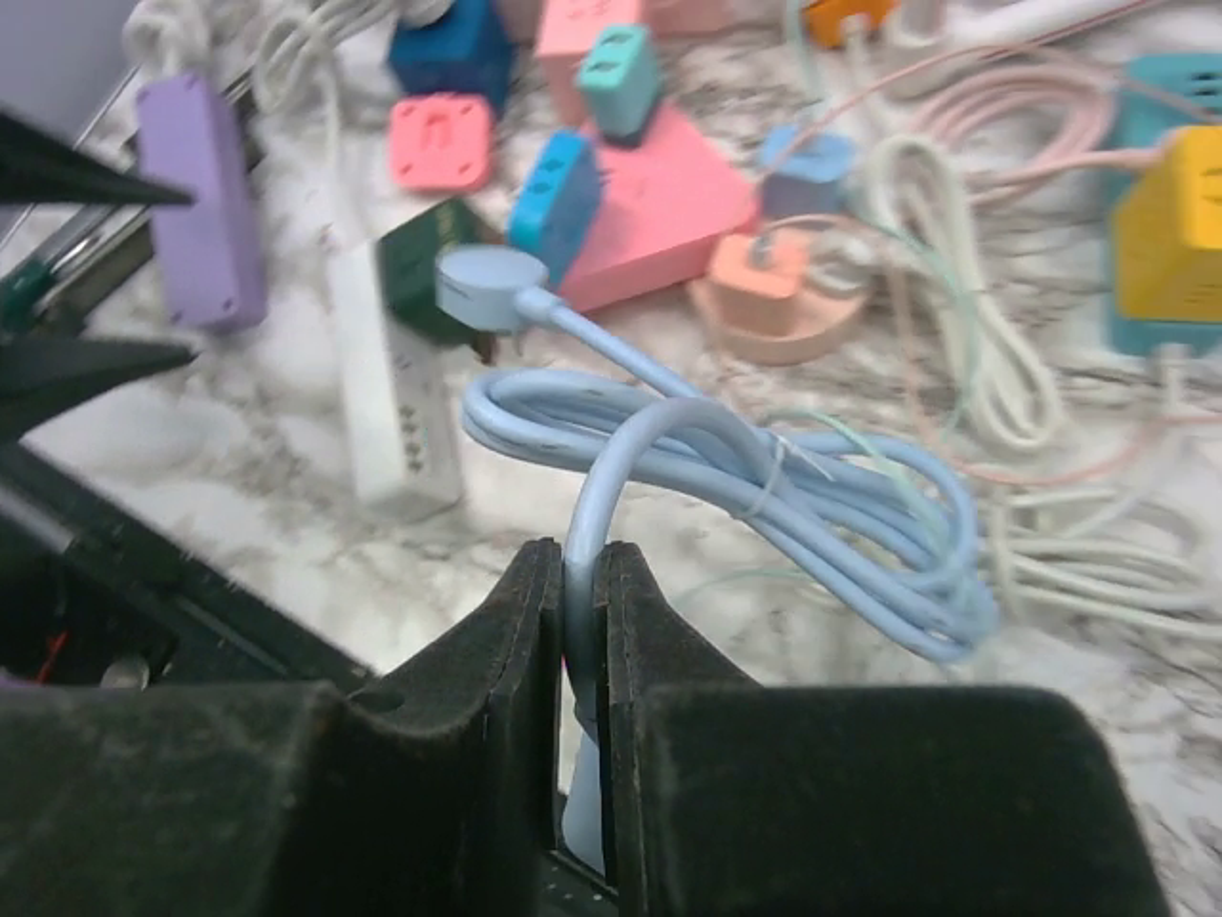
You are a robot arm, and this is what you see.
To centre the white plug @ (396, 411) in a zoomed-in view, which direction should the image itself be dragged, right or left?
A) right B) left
A
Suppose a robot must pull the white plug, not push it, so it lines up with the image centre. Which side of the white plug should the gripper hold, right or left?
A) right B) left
A
